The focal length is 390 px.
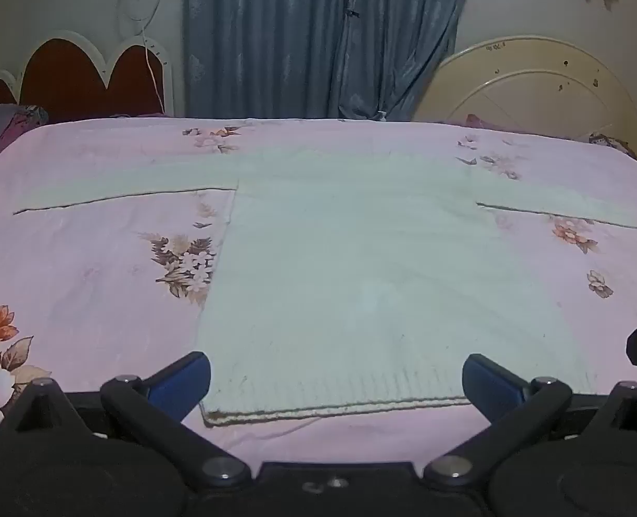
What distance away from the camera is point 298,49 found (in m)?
1.719

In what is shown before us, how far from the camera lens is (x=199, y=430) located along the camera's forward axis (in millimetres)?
249

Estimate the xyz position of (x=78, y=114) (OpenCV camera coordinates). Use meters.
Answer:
(-1.380, -0.822, 1.793)

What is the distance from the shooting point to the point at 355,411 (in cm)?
27.0

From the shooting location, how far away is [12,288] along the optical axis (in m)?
0.354

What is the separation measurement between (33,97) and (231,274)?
2.296 meters

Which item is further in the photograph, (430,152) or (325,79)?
(325,79)

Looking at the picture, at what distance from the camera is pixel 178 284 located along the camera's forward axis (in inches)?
15.06

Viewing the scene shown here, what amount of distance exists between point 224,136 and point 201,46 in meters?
1.297

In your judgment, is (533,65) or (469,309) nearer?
(469,309)

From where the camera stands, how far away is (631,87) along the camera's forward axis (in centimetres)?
173.6

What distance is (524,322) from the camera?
0.351 meters

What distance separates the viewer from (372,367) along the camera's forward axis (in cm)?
30.6

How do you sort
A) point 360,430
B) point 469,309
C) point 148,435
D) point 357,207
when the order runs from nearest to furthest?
point 148,435, point 360,430, point 469,309, point 357,207

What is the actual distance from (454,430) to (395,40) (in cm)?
192.8

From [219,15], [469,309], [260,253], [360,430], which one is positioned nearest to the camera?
[360,430]

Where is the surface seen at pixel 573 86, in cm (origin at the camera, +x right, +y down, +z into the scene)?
(150.6, -104.7, 178.1)

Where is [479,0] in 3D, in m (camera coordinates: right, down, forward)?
(0.824, -1.373, 1.582)

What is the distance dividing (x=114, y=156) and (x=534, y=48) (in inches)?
83.96

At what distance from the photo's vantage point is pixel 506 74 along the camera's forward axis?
5.849 ft

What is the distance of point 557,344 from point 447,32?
74.17 inches

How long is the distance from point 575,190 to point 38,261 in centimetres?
93.8

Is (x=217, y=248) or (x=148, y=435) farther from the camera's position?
(x=217, y=248)
